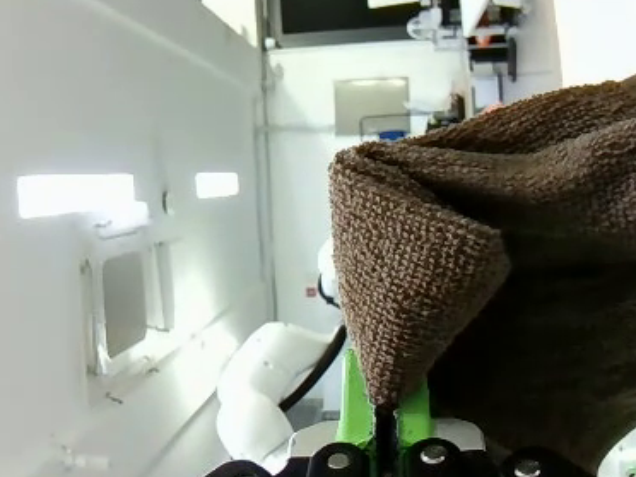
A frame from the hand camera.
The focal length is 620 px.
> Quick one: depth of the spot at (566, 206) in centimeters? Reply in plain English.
The camera is separated from the spot at (566, 206) by 12 centimeters.
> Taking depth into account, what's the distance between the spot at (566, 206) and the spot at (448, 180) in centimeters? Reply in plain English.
The straight-line distance between the spot at (566, 206) and the spot at (448, 180) is 3 centimeters.
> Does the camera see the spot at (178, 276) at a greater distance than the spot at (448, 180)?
Yep.
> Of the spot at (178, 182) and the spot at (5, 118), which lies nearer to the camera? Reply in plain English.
Depth-wise, of the spot at (178, 182) and the spot at (5, 118), the nearer is the spot at (5, 118).
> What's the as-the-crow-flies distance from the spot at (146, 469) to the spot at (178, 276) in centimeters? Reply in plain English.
The estimated distance from the spot at (178, 276) to the spot at (146, 469) is 126 centimeters.
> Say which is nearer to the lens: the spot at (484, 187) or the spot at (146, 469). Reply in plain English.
For the spot at (484, 187) versus the spot at (146, 469), closer to the camera is the spot at (484, 187).
